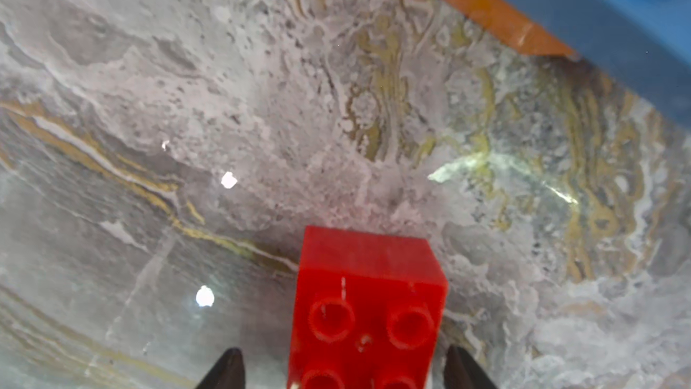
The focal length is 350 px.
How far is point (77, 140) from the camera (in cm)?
8.3
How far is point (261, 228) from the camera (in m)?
0.09
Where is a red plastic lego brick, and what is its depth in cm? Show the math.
Pixel: (370, 295)
Opposite edges: (291, 343), (431, 359)
Apparent size = √((431 − 291)² + (359 − 343)²) = 141 px
True size ≈ 3.0 cm
Depth = focal length × true size / apparent size = 350 × 3.0 / 141 = 7.4 cm
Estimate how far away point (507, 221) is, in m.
0.09
